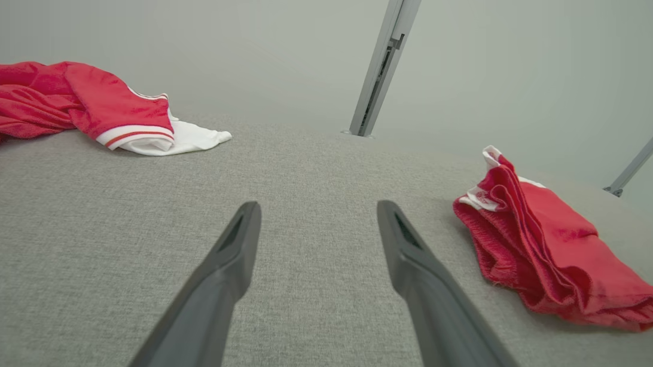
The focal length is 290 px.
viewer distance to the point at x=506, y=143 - 91.2 cm
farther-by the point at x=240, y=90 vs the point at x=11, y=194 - 53.9 cm
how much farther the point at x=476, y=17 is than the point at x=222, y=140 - 36.7 cm
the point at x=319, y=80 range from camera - 75.1 cm
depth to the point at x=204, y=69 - 70.7 cm
